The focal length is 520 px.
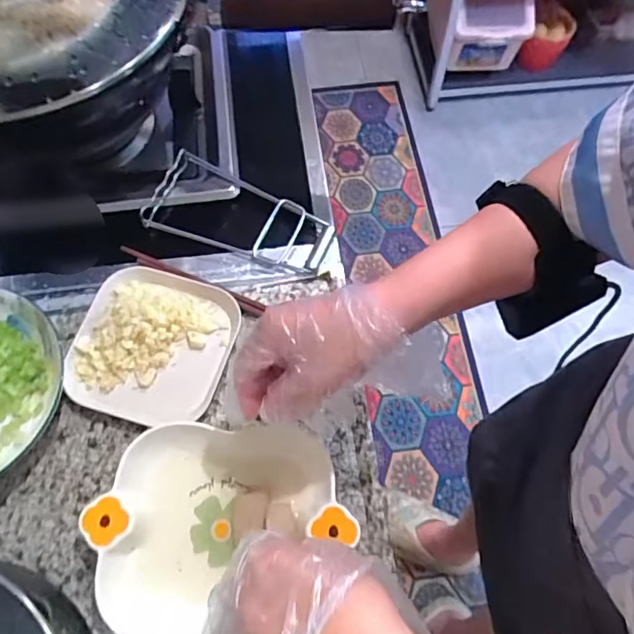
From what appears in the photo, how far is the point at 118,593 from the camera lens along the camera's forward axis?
37.1 centimetres

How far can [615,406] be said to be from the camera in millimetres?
208

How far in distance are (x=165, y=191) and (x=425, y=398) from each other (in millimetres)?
925

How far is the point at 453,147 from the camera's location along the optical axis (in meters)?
1.666

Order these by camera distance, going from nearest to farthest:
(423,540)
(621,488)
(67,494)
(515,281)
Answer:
(621,488), (515,281), (67,494), (423,540)

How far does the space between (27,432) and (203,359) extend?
0.507 ft

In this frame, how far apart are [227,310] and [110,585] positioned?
0.238 meters

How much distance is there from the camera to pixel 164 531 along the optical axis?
0.401 meters

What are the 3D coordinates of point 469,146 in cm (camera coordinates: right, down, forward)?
(49.1, -55.1, 166.4)

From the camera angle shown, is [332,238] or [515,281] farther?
[332,238]

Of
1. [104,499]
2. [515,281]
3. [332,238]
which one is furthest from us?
[332,238]

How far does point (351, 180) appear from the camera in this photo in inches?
61.32

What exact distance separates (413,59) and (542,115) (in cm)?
46.7

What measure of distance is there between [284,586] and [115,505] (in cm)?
17.3

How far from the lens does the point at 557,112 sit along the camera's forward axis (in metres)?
1.685

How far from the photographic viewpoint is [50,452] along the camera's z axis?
43.9 cm

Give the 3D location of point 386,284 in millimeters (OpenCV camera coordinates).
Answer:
(43, -21, 322)

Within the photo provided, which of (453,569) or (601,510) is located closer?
(601,510)

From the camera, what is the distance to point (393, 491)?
1.142 meters

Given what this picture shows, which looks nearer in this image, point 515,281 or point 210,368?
point 515,281

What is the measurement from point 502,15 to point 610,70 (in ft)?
1.515

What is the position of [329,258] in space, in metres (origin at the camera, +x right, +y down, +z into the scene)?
(0.012, -0.058, 0.510)

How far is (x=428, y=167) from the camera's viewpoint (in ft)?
5.383
